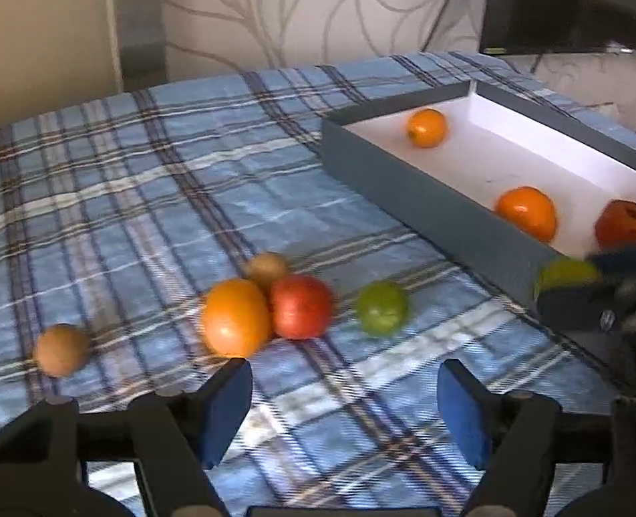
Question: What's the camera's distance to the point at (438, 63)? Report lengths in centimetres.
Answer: Around 53.6 centimeters.

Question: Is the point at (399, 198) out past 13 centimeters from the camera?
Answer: yes

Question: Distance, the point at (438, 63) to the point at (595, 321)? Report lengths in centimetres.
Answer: Just about 47.3 centimeters.

